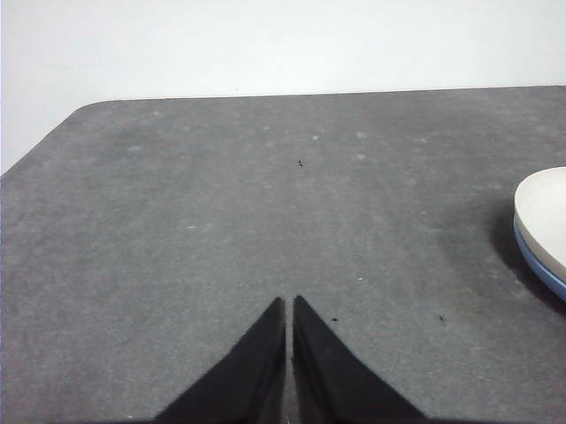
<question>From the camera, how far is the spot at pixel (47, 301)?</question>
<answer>About 11.4 in from the camera.</answer>
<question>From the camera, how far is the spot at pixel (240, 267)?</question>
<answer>About 12.6 in from the camera.</answer>
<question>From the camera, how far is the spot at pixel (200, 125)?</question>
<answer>About 23.1 in from the camera.</answer>
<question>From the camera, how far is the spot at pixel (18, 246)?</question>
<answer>About 13.6 in from the camera.</answer>
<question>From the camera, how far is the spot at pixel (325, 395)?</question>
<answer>About 2.9 in from the camera.</answer>
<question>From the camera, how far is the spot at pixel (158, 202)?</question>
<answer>About 15.9 in from the camera.</answer>
